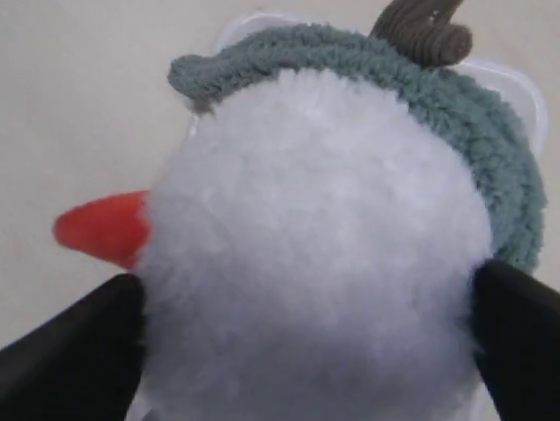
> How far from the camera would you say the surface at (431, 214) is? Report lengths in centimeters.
Somewhere near 10.4 centimeters.
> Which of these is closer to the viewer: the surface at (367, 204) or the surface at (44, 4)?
That's the surface at (367, 204).
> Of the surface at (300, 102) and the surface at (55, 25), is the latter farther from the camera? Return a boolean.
True
